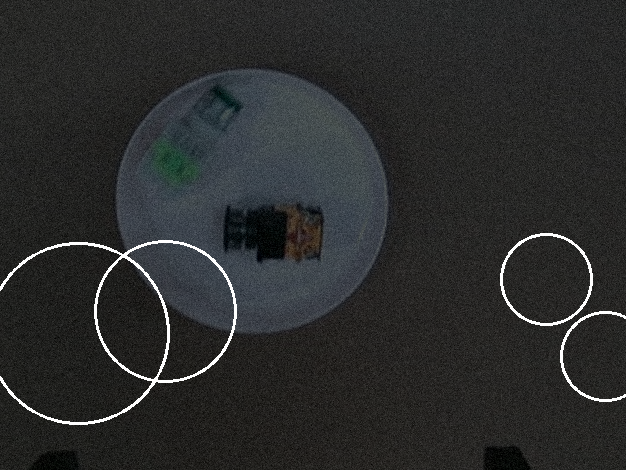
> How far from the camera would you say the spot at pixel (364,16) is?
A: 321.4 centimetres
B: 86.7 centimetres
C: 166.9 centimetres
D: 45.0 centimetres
D
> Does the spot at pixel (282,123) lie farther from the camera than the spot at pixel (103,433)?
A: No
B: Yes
A
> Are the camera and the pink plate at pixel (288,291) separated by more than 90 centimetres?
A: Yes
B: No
B
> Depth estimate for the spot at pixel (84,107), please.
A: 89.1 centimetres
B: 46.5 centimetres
B
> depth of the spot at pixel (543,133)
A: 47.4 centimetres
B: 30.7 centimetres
A
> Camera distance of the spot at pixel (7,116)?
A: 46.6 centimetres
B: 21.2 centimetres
A
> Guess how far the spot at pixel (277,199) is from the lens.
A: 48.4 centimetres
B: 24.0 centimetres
A
